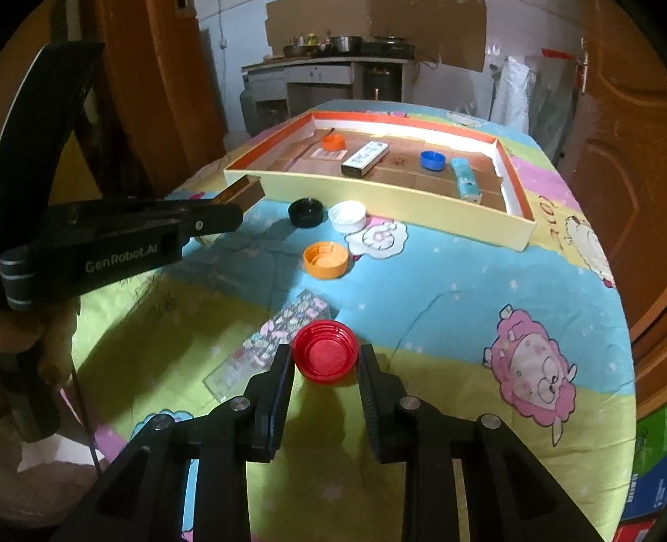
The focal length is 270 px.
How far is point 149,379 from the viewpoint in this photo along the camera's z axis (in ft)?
0.441

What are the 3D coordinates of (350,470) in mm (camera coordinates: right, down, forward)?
(9, 94, 102)

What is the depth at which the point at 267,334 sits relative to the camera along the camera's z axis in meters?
0.138

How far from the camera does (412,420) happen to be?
6.9 centimetres

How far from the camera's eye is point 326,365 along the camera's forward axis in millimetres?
120

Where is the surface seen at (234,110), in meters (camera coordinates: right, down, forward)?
(-1.049, -1.739, 2.371)

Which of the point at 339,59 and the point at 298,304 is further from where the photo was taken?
the point at 339,59

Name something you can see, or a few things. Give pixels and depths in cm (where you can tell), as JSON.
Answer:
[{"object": "orange cap", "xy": [325, 259], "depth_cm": 18.8}, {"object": "shallow tray", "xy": [376, 190], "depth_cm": 20.8}, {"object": "white cap", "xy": [348, 216], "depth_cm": 21.5}, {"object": "floral clear box", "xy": [284, 328]}, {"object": "black cap", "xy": [305, 212], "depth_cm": 22.2}, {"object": "red bottle cap", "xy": [325, 351], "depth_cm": 12.4}]

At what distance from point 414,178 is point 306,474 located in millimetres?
278

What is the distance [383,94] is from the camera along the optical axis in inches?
57.91

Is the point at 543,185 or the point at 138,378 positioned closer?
the point at 138,378

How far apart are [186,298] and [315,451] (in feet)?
0.464

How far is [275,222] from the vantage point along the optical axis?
23.4 centimetres

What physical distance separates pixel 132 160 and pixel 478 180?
423mm

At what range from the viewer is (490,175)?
0.274m

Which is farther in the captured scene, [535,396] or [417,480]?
[535,396]

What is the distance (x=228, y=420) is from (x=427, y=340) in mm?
118

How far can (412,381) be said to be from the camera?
0.131 metres
